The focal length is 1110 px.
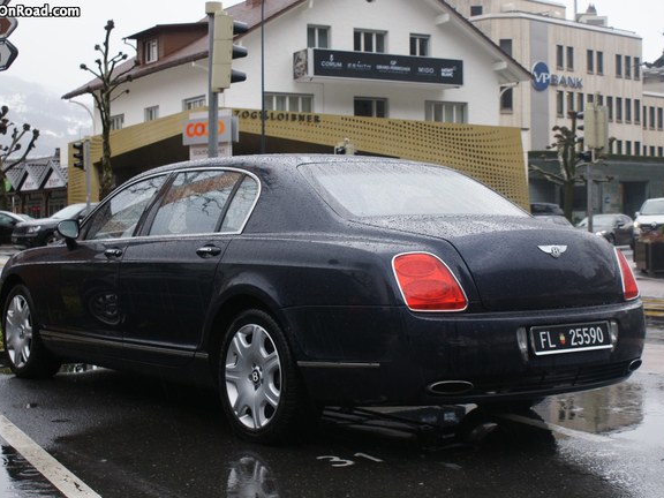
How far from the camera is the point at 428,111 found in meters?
50.0

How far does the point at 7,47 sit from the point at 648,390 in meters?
5.96

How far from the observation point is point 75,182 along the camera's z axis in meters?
52.9

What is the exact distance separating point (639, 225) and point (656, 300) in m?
16.0

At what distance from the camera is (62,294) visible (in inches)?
285

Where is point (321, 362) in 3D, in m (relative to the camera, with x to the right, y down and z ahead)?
(-0.05, 0.53, 5.18)

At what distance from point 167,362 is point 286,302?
1151mm

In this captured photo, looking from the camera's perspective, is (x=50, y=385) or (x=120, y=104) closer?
(x=50, y=385)

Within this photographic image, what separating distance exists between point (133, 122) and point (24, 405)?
4587cm

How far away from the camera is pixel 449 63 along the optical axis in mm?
48450

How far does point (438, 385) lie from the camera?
4918mm

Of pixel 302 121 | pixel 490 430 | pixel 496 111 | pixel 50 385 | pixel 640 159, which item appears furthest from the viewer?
pixel 640 159

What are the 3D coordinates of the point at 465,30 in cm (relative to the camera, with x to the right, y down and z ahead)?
(597, -979, 4986)

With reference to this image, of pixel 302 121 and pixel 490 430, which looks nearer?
pixel 490 430

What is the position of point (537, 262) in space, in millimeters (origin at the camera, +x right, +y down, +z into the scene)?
(966, 62, 5223)

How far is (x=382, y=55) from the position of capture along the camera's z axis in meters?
46.6

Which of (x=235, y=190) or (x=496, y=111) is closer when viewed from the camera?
(x=235, y=190)

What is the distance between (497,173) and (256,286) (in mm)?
44406

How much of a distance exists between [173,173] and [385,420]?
6.54 ft

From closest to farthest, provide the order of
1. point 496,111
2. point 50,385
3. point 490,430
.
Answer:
point 490,430
point 50,385
point 496,111

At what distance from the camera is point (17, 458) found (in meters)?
5.28

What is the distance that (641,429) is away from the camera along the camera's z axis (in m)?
5.94

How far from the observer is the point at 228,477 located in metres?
4.86
